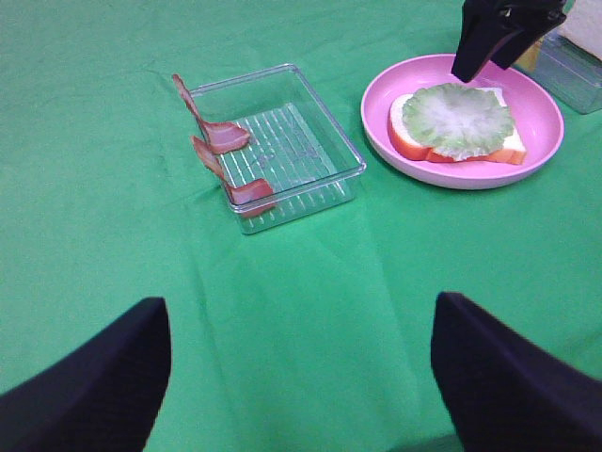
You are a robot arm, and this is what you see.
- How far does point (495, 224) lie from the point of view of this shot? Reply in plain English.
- Roughly 443 mm.
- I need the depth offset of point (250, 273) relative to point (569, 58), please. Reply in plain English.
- I'd say -192 mm.
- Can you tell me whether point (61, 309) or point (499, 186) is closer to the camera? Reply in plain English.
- The closer one is point (61, 309).
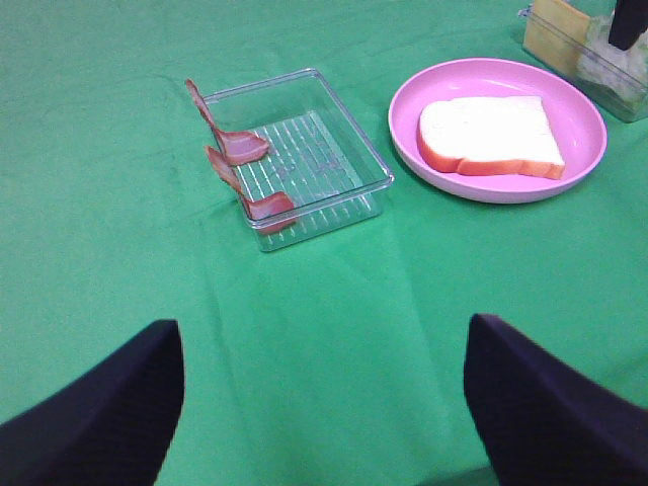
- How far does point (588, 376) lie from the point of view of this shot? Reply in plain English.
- Roughly 364 mm.
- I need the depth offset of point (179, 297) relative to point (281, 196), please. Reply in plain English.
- I'd say -65 mm.
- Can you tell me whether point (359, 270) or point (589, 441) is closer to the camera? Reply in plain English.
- The closer one is point (589, 441).
